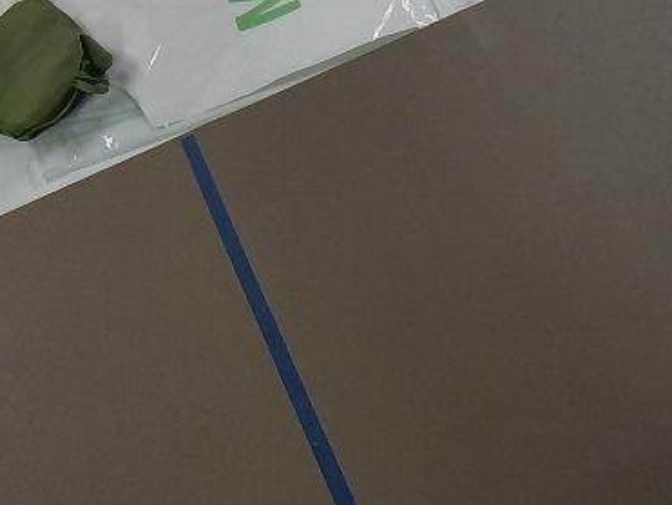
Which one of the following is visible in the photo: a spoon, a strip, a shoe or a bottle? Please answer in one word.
Strip
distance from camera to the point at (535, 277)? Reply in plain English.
Estimated at 49.1 centimetres.
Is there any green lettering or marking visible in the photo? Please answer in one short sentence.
Yes, there is a green marking near the top of the photo.
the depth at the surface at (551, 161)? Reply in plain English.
I'd say 52.4 centimetres.
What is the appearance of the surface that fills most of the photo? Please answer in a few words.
A plain, flat brown surface
